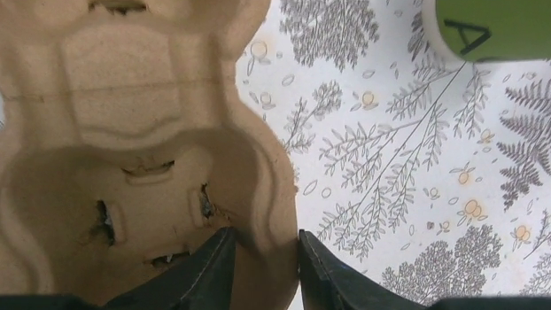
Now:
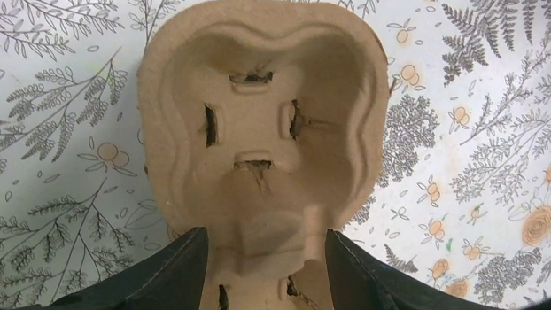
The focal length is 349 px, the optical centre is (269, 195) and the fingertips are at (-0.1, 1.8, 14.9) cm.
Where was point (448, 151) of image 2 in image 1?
[513, 267]
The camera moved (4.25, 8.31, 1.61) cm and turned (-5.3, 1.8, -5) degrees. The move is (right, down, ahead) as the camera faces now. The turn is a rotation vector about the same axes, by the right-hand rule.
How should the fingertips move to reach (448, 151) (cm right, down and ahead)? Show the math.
Match in image 1: (513, 267)
Lens distortion: small
Corrected for the turn = (513, 267) rotated by (5.3, -1.8, 5) degrees = (488, 252)
Disparity in y = 252 - 151 = 101 px
Pixels from centre = 252 - 195 = 57 px
Depth = (focal length * move down - pixels from centre * move ahead) / disparity = (349 * 8.31 - 57 * 1.61) / 101 = (2900.19 - 91.77) / 101 = 2808.42 / 101 = 27.8 cm
Right of the camera = (x - centre x) * depth / focal length = (448 - 269) * 27.8 / 349 = 14.3 cm
Down from the camera = (y - centre y) * depth / focal length = (151 - 195) * 27.8 / 349 = -3.5 cm
Offset = (right, down, depth) - fingertips = (14.3, -3.5, 27.8) - (-0.1, 1.8, 14.9) = (14.4, -5.3, 12.9) cm
Would closing now pinch that exact spot? no
